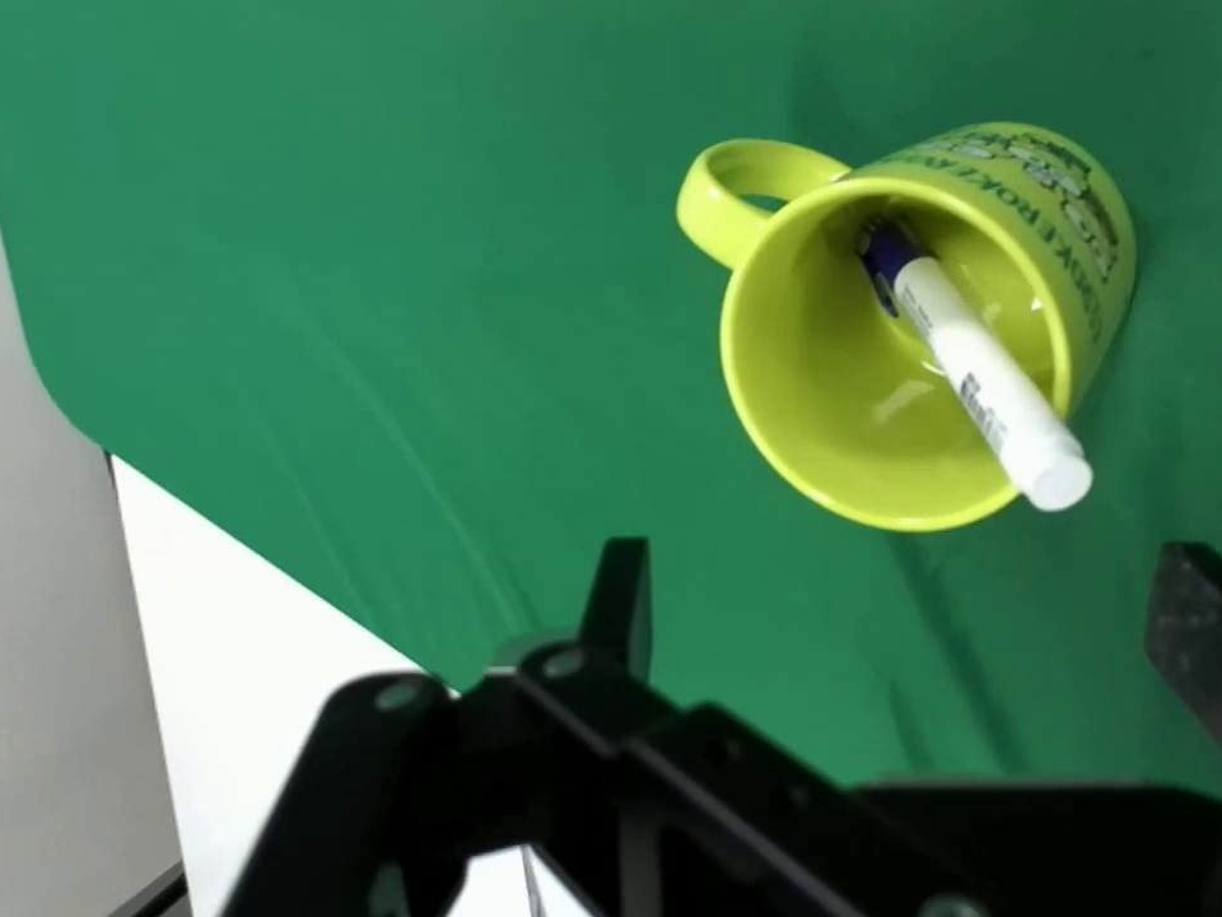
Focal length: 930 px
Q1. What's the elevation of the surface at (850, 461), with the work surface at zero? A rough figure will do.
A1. about 3 inches

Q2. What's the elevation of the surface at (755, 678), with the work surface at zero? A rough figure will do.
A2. about 0 inches

